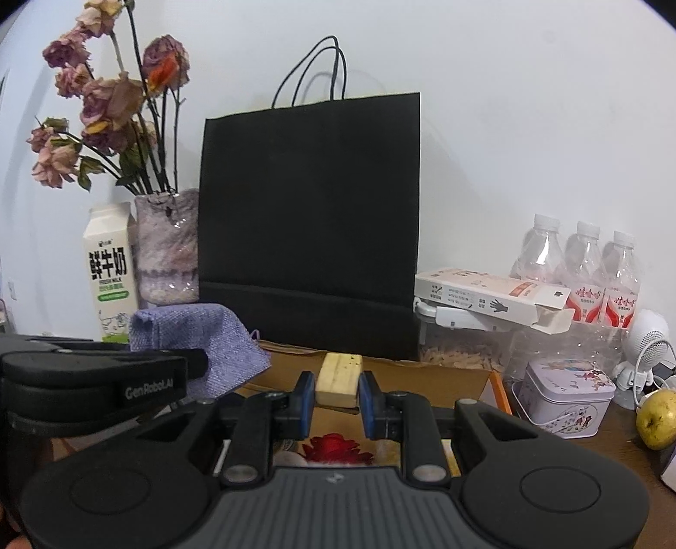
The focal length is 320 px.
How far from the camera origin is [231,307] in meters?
0.359

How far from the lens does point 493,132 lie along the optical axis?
34.0 centimetres

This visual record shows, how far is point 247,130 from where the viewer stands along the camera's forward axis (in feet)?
1.041

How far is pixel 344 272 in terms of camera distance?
31.2cm

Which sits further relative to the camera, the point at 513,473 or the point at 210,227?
the point at 210,227

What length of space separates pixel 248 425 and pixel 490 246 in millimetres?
377

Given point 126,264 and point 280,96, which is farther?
point 280,96

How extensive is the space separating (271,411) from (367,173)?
0.796 feet

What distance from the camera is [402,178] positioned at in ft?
0.889

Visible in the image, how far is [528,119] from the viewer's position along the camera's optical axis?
32.0 cm

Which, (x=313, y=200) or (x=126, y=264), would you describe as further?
(x=126, y=264)

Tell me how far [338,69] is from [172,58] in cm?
23.7

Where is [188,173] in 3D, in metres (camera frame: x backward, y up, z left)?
(-0.472, 0.171, 0.245)

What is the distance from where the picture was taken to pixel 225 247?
34.9 cm

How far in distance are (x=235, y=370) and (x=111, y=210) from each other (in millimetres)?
349

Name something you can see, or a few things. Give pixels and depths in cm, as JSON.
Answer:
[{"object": "flower", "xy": [336, 448], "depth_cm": 20.0}, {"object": "pale yellow block", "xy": [339, 374], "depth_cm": 15.0}]

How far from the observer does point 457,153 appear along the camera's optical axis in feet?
1.183

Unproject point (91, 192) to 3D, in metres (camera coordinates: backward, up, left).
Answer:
(-0.556, 0.203, 0.557)
